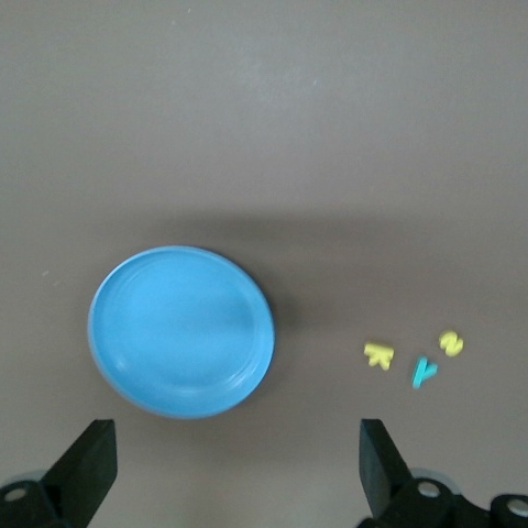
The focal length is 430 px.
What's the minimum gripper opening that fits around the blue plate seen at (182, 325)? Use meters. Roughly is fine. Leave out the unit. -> 0.20
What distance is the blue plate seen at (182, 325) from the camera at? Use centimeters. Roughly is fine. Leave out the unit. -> 48
